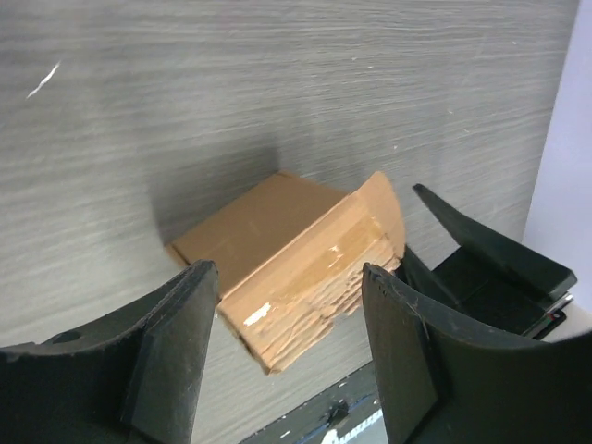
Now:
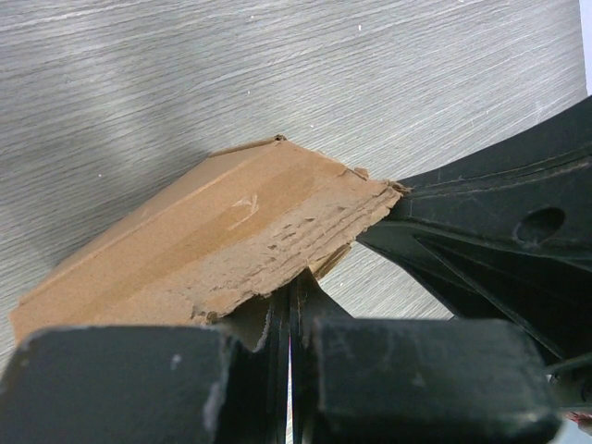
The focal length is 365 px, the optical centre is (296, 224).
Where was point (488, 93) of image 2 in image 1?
[465, 197]
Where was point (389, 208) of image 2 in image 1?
moved
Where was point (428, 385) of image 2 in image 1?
on the gripper
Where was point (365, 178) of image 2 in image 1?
moved
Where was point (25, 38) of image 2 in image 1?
[192, 144]
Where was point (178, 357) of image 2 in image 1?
on the gripper
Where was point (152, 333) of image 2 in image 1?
on the gripper
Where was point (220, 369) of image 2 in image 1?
on the gripper
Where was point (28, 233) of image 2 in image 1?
[157, 269]
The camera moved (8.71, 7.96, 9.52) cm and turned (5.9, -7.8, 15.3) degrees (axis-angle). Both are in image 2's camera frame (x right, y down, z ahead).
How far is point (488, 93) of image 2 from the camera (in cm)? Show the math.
Match in image 1: (465, 197)
Lens distortion: small
Corrected for the turn = (465, 197) rotated by (-5.9, 7.8, -15.3) degrees = (518, 180)
Shift in y = 180 - 93 = 87 px
Pixels from centre = 180 - 224 = -44 px
Depth = (focal length * move down - pixels from centre * move ahead) / shift = (365 * 7.96 - (-44) * 9.52) / 87 = (2905.4 - (-418.88)) / 87 = 3324.28 / 87 = 38.2 cm
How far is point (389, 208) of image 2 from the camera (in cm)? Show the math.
Match in image 1: it moved, so can't triangulate
Depth by eye: about 10.8 cm
